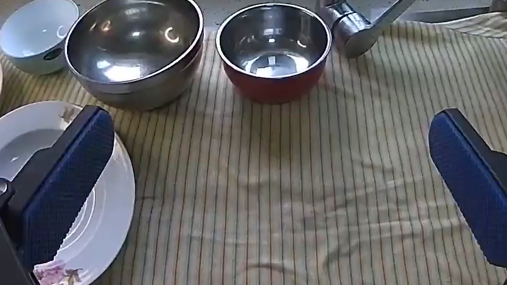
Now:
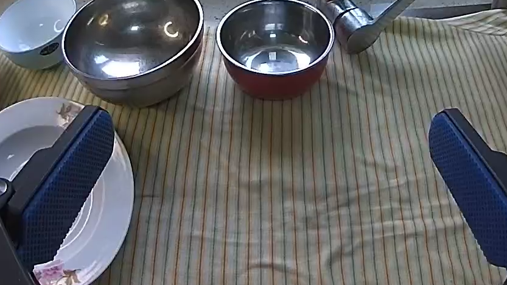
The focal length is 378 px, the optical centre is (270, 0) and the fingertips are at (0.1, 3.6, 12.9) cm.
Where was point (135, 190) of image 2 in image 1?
[136, 192]
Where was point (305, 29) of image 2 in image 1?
[303, 34]
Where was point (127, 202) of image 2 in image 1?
[128, 204]
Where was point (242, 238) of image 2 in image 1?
[241, 239]
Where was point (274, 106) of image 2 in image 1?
[272, 109]
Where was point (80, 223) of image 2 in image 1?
[82, 224]
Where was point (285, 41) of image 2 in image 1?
[284, 46]
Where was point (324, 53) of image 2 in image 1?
[322, 57]
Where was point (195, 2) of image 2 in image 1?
[195, 7]
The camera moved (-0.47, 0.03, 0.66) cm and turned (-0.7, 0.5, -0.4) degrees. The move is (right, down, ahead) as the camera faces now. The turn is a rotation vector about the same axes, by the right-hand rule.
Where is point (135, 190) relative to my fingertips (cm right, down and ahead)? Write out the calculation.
Match in image 1: (136, 192)
Lens distortion: too large to triangulate
Estimated depth ≈ 28.5 cm
Right of the camera ≈ -11.8 cm
Down from the camera ≈ 16.6 cm
From the fingertips = (right, down, depth) − fingertips = (-11.8, 16.6, 28.5) − (0.1, 3.6, 12.9) = (-11.9, 13.0, 15.6) cm
Between the fingers? no
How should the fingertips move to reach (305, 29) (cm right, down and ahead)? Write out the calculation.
Match in image 1: (303, 34)
Lens distortion: small
Corrected for the turn = (303, 34) rotated by (0.7, -0.5, 0.4) degrees = (299, 30)
Shift in x = 299 − 305 = -6 px, too small to triangulate
Estimated depth ≈ 39.2 cm
Right of the camera = (x − centre x) × depth / focal length = (305 − 270) × 39.2 / 378 = 3.6 cm
Down from the camera = (y − centre y) × depth / focal length = (29 − 0) × 39.2 / 378 = 3.0 cm
From the fingertips = (right, down, depth) − fingertips = (3.6, 3.0, 39.2) − (0.1, 3.6, 12.9) = (3.5, -0.6, 26.3) cm
Between the fingers? no
